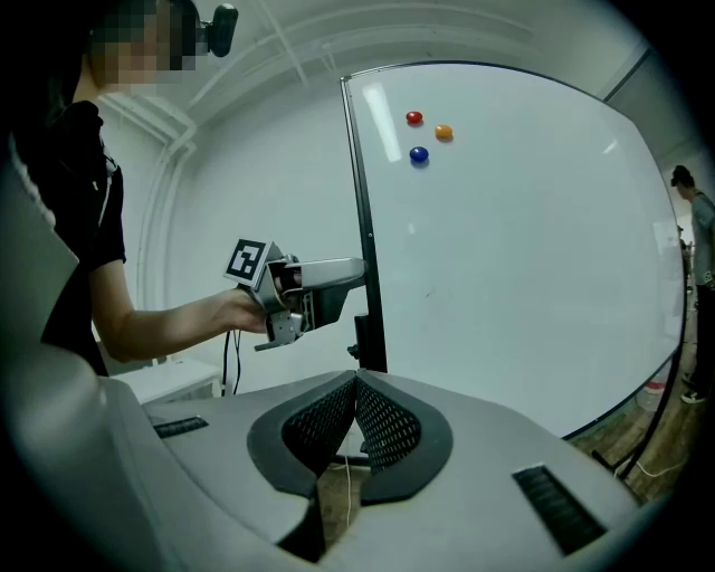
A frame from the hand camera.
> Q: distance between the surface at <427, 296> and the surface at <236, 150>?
Estimated: 193.6 cm.
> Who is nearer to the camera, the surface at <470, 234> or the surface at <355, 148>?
Closer: the surface at <470, 234>
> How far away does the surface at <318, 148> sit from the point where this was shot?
I'd estimate 92.0 cm.
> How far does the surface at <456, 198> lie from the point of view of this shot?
Its depth is about 20.9 cm.
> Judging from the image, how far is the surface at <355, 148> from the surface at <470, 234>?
Roughly 23.5 cm in a straight line.
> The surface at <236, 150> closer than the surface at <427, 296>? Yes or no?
No.
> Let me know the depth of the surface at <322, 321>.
Somewhere near 26.1 cm.
